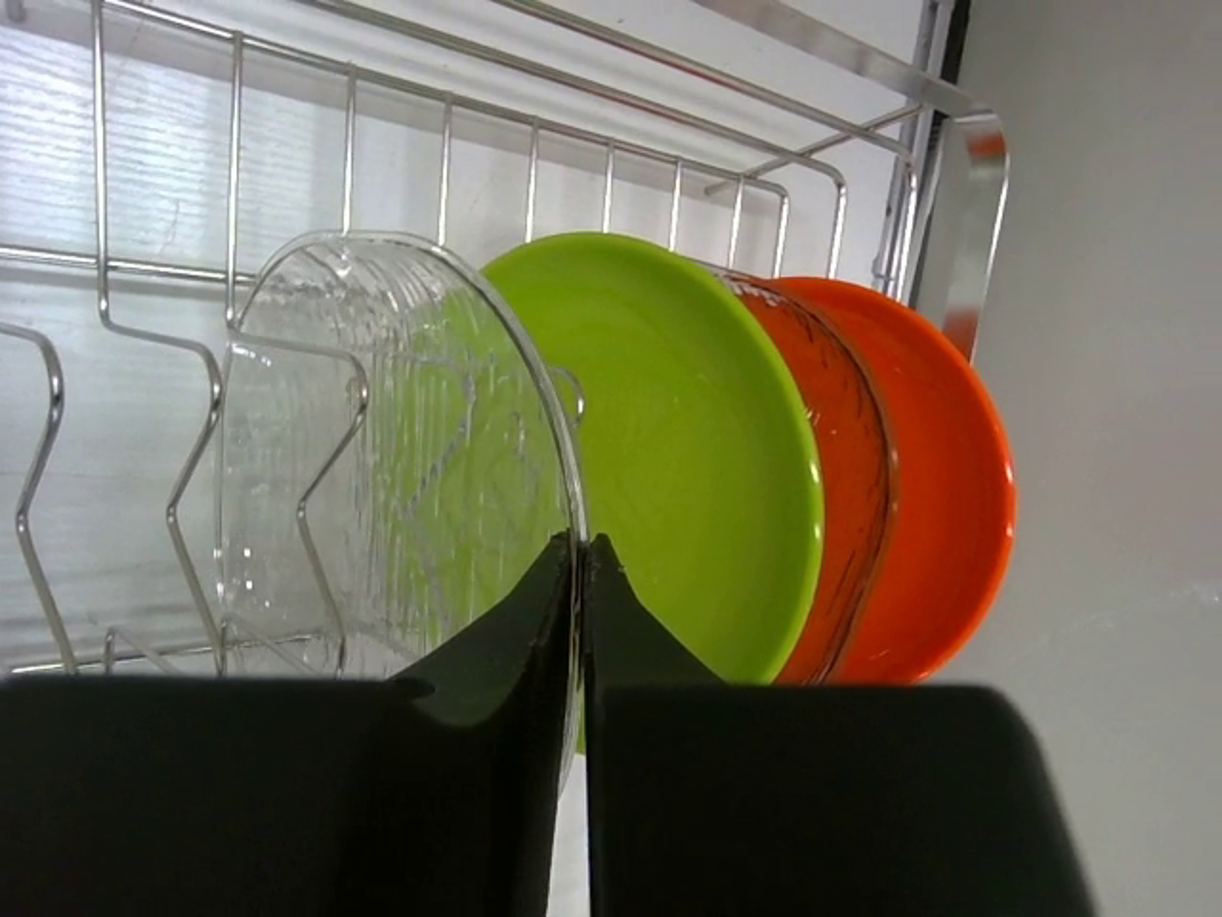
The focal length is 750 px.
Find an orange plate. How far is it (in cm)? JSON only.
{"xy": [951, 530], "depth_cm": 23.4}
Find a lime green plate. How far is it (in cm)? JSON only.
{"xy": [694, 438], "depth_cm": 19.6}
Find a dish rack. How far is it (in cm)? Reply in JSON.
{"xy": [180, 138], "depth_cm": 21.1}
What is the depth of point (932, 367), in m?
0.23
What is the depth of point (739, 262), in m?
0.33
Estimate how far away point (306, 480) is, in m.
0.20
